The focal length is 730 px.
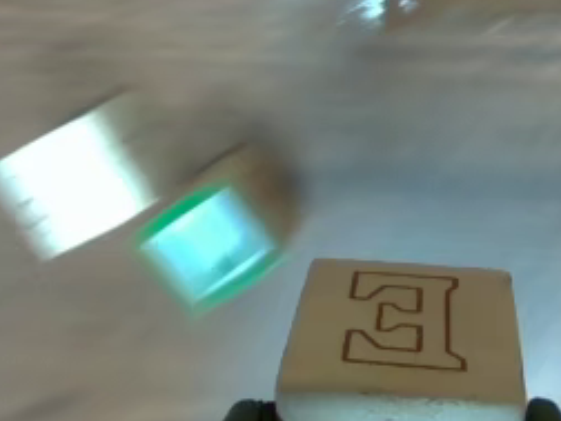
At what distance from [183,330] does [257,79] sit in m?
0.093

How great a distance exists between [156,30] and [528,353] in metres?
0.151

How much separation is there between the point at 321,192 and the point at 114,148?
0.199 ft

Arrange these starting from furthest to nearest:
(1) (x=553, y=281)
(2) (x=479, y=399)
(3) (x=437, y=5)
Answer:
(1) (x=553, y=281)
(3) (x=437, y=5)
(2) (x=479, y=399)

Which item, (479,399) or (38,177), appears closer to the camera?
(479,399)

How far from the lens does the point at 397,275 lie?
10.5cm

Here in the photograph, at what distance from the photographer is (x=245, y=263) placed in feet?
0.661

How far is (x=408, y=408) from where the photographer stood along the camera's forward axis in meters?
0.085

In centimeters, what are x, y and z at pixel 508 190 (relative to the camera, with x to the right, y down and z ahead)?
(6.7, -0.6, 20.5)

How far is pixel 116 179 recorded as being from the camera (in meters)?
0.201

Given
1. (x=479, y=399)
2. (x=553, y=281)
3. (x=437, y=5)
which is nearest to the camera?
(x=479, y=399)

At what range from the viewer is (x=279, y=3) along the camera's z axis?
7.90 inches

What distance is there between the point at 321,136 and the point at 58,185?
2.90 inches

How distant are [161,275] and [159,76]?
6.7 centimetres

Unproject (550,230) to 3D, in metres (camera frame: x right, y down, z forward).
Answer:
(0.080, 0.006, 0.207)

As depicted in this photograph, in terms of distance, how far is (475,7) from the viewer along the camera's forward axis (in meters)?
0.188

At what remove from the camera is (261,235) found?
198 millimetres

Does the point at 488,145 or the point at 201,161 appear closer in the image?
the point at 488,145

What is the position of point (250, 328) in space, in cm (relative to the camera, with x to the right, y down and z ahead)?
(-0.9, 3.9, 24.7)

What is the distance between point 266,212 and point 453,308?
114 millimetres

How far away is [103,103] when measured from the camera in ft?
0.741

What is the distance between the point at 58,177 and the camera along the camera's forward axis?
0.204 m

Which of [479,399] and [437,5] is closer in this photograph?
[479,399]
